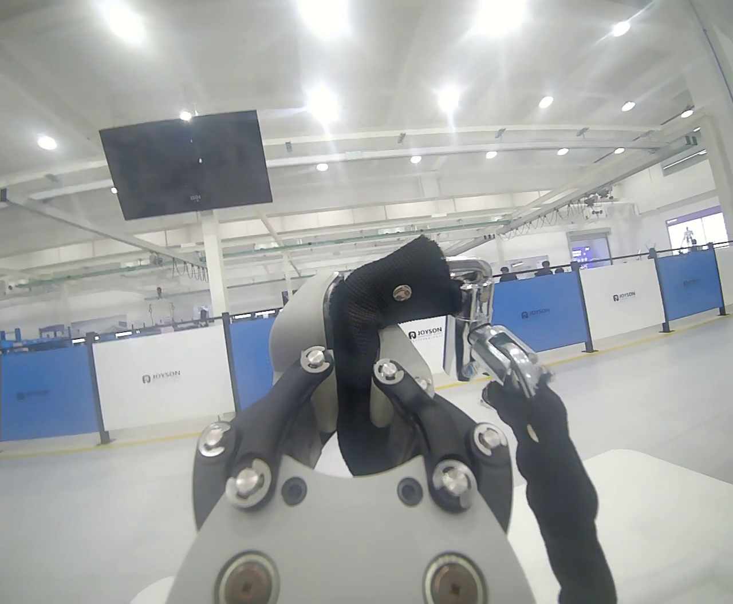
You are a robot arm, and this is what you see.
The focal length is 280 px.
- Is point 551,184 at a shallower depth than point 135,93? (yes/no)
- no
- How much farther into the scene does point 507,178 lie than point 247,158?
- 4.08 m
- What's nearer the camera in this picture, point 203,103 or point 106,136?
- point 106,136
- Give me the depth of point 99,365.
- 2.73 m
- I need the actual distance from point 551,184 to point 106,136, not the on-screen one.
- 9.16 m
